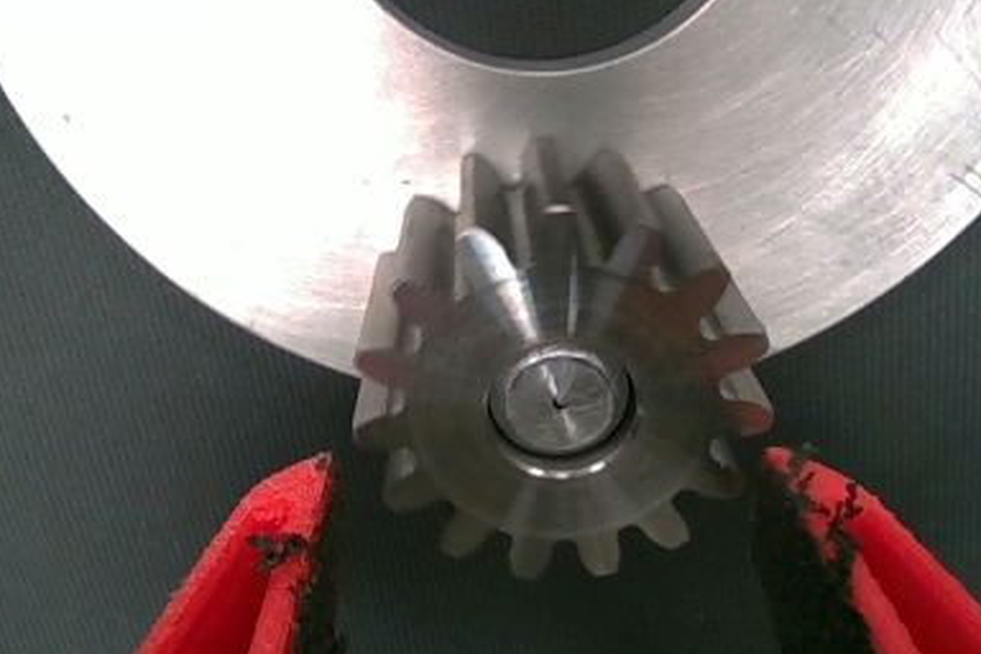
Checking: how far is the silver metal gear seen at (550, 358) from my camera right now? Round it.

9 cm

